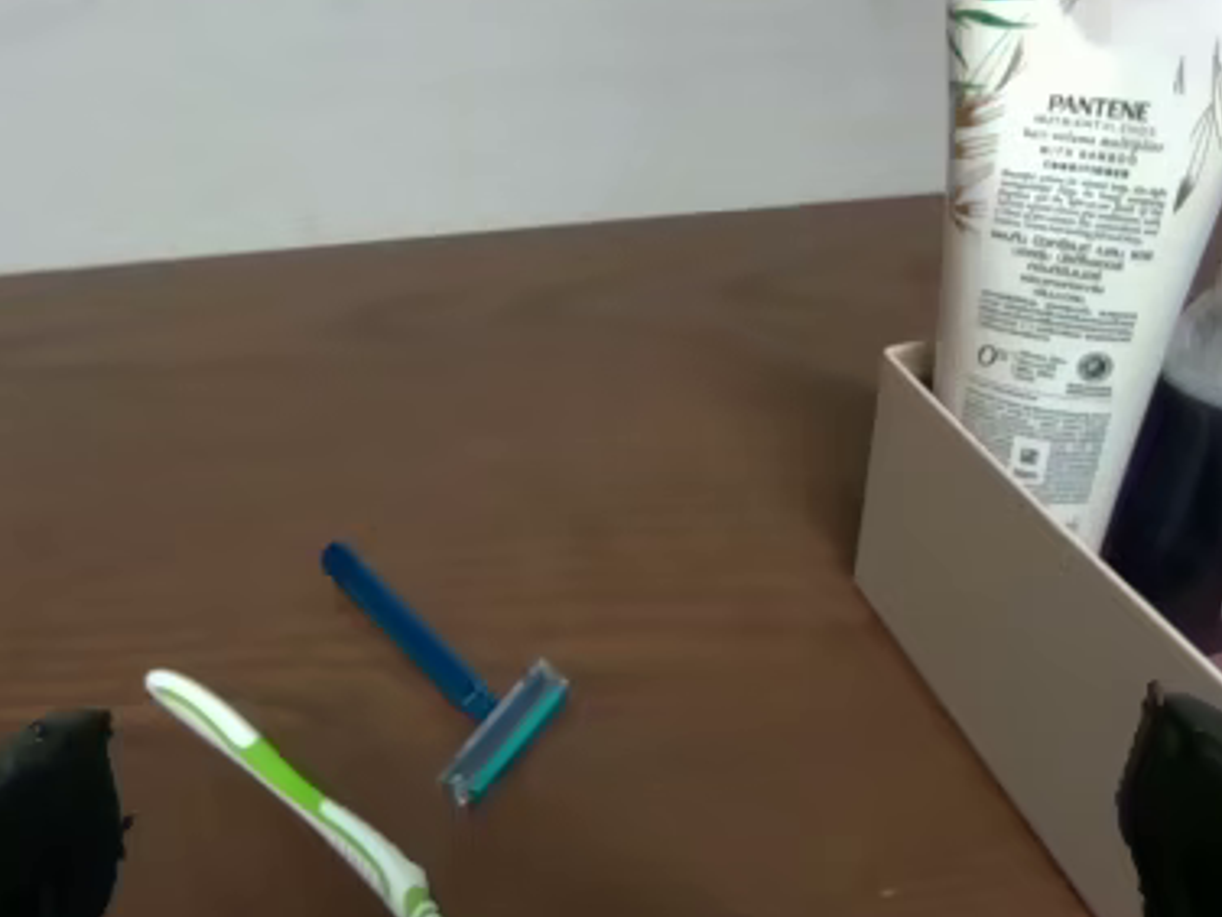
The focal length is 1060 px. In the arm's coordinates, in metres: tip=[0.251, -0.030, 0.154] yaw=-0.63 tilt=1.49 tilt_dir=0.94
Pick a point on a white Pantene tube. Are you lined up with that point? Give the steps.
White Pantene tube: pixel (1122, 21)
Spot straight below the gripper: below the picture
Gap right in the picture ≈ 0.115 m
Gap up in the picture ≈ 0.174 m
Picture right, in the arm's axes = (cos(yaw), sin(yaw)) = (cos(-0.63), sin(-0.63)) = (0.808, -0.589)
Picture up, in the arm's axes = (-sin(yaw), cos(yaw)) = (0.589, 0.808)
Move = gap right × picture right + gap up × picture up = 0.115 × (0.808, -0.589) + 0.174 × (0.589, 0.808) = (0.195, 0.073) m
Goal = tip + move = (0.251, -0.030) + (0.195, 0.073) = (0.446, 0.043) m
Distance to move = √(0.195² + 0.073²) = 0.208 m
Lined up (within 0.02 m)? 0.208 ≥ 0.02, so no
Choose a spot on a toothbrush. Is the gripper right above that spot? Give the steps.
Toothbrush: pixel (190, 704)
Spot straight below the gripper: below the picture
Gap right in the picture ≈ -0.120 m
Gap up in the picture ≈ 0.150 m
Picture right, in the arm's axes = (cos(yaw), sin(yaw)) = (cos(-0.63), sin(-0.63)) = (0.808, -0.589)
Picture up, in the arm's axes = (-sin(yaw), cos(yaw)) = (0.589, 0.808)
Move = gap right × picture right + gap up × picture up = -0.120 × (0.808, -0.589) + 0.150 × (0.589, 0.808) = (-0.009, 0.192) m
Goal = tip + move = (0.251, -0.030) + (-0.009, 0.192) = (0.242, 0.162) m
Distance to move = √((-0.009)² + 0.192²) = 0.192 m
Lined up (within 0.02 m)? 0.192 ≥ 0.02, so no
